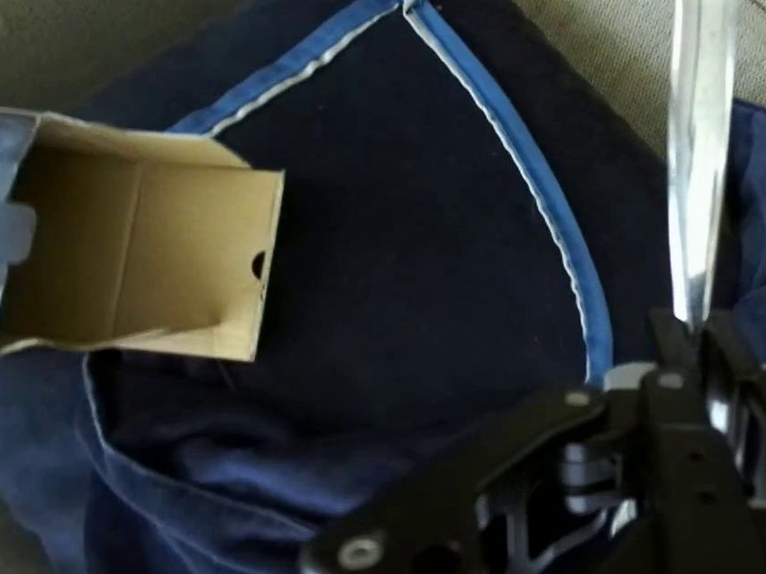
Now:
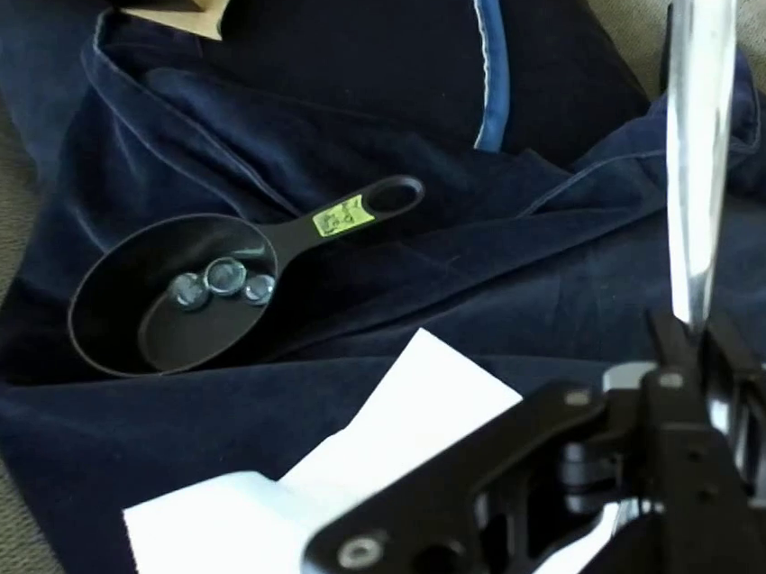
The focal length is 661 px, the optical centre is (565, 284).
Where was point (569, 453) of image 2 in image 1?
on the gripper
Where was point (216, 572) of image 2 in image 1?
out of view
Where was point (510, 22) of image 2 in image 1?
[580, 212]
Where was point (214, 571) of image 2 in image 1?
out of view
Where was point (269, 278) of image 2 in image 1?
out of view
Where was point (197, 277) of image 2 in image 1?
out of view
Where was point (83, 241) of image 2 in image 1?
out of view
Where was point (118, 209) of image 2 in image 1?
out of view
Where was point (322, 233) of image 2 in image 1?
out of view
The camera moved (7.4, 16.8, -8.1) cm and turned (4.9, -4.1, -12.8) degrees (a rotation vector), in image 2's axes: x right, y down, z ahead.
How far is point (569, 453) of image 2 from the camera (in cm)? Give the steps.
Same point in image 1: it moves with the camera, so can't triangulate
Depth by eye ≈ 11.3 cm
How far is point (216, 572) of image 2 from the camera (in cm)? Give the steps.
Same point in image 1: out of view, so can't triangulate
Depth by eye ≈ 25.6 cm
